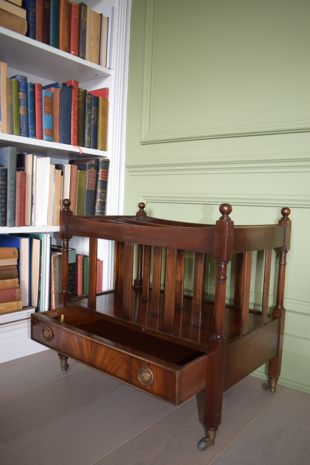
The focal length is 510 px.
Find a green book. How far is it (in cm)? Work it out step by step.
Location: (85, 275)
Endpoints: (85, 255), (85, 294)
Apparent span = 294 − 255 = 39 px
True span ≈ 13.8 cm
Distance from the camera = focal length × true span ÷ apparent span = 510 × 13.8 ÷ 39 = 180.5 cm
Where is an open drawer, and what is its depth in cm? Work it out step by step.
Location: (124, 353)
Endpoints: (31, 318), (205, 383)
Apparent span = √((205 − 31)² + (383 − 318)²) = 186 px
True span ≈ 44.5 cm
Distance from the camera = focal length × true span ÷ apparent span = 510 × 44.5 ÷ 186 = 122.0 cm
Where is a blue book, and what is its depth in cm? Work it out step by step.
Location: (23, 104)
Endpoints: (20, 74), (24, 137)
Apparent span = √((24 − 20)² + (137 − 74)²) = 63 px
True span ≈ 19.1 cm
Distance from the camera = focal length × true span ÷ apparent span = 510 × 19.1 ÷ 63 = 154.6 cm
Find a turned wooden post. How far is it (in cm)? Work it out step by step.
Location: (65, 251)
Endpoints: (63, 305), (65, 198)
Apparent span = √((65 − 63)² + (305 − 198)²) = 107 px
True span ≈ 30.9 cm
Distance from the camera = focal length × true span ÷ apparent span = 510 × 30.9 ÷ 107 = 147.3 cm
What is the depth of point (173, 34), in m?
1.66
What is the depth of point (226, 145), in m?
1.54
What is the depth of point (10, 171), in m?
1.52
